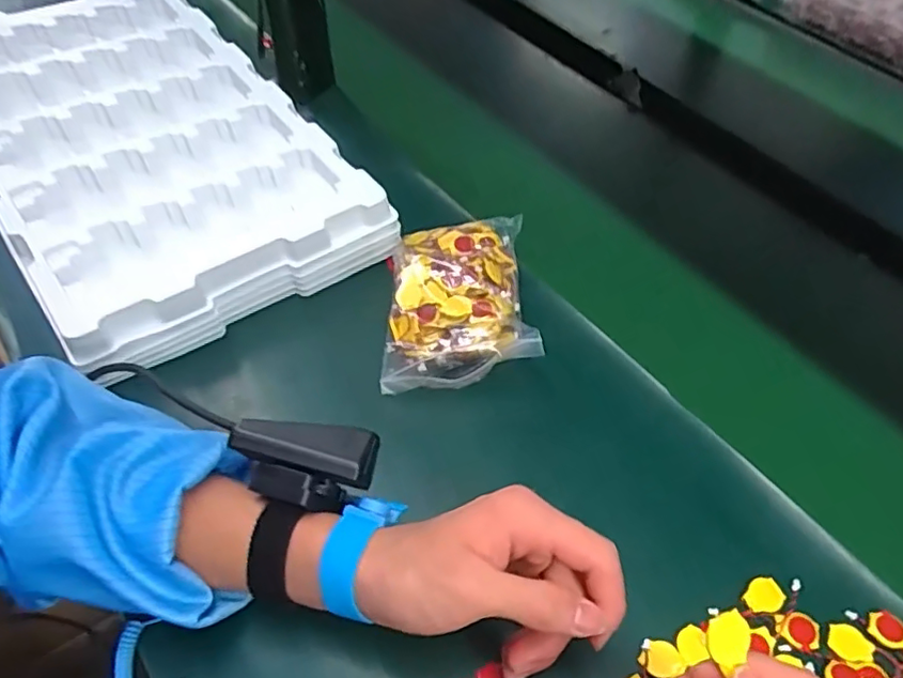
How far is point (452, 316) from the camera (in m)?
0.447
